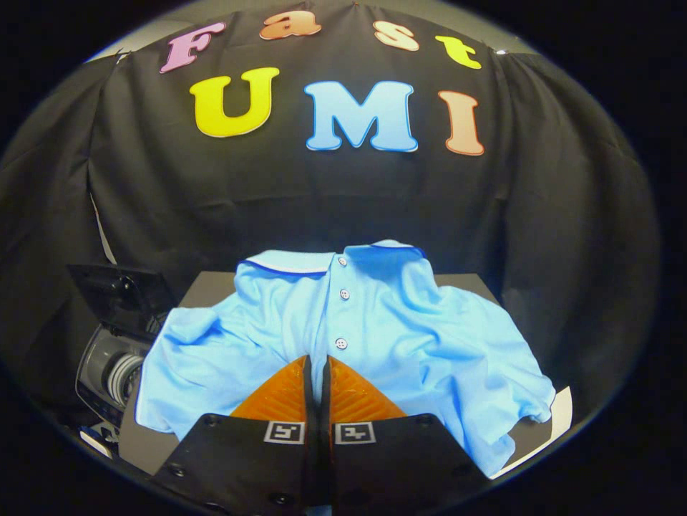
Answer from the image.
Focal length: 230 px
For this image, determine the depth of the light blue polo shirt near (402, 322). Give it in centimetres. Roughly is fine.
20cm
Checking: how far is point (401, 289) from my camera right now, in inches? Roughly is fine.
9in
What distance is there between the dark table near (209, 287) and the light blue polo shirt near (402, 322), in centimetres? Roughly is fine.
23cm
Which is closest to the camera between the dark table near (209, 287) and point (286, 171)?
the dark table near (209, 287)
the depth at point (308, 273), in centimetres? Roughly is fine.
24cm
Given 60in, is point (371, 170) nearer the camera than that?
yep
